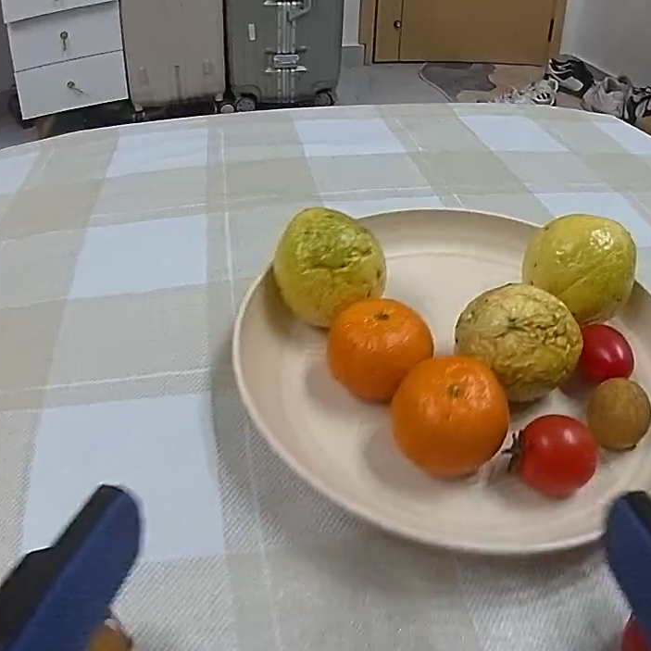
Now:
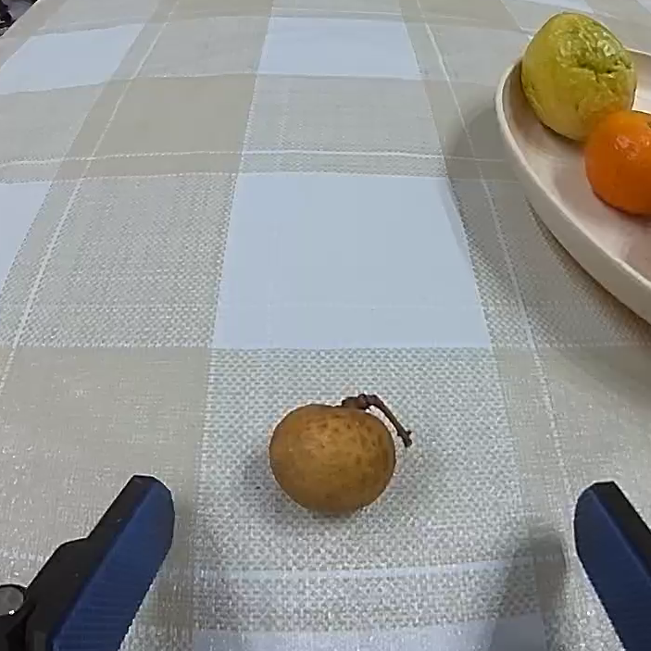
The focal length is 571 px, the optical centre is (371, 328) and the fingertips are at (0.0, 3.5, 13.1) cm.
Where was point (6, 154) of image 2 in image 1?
out of view
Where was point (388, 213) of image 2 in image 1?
[153, 436]
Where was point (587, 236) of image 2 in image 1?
[316, 440]
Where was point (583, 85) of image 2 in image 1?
[319, 285]
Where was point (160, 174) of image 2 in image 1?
out of view
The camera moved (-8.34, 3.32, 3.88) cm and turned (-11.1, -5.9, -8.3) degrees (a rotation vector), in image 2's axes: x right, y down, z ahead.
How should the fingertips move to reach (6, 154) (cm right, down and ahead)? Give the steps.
Same point in image 1: out of view, so can't triangulate
Estimated depth: about 23.0 cm
Right of the camera: about -18.0 cm
Down from the camera: about -8.6 cm
Offset = (right, down, depth) - fingertips = (-18.0, -8.6, 23.0) - (0.0, 3.5, 13.1) = (-18.0, -12.1, 9.9) cm
Would closing now pinch that exact spot? no
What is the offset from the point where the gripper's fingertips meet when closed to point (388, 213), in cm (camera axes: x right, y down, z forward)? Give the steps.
Same point in image 1: (153, 436)
Lens distortion: too large to triangulate
Estimated depth: about 22.0 cm
Right of the camera = (x - centre x) * depth / focal length = (388 - 371) * 22.0 / 571 = 0.7 cm
Down from the camera = (y - centre y) * depth / focal length = (213 - 328) * 22.0 / 571 = -4.4 cm
Offset = (right, down, depth) - fingertips = (0.7, -4.4, 22.0) - (0.0, 3.5, 13.1) = (0.7, -7.9, 8.9) cm
Would closing now pinch that exact spot? no
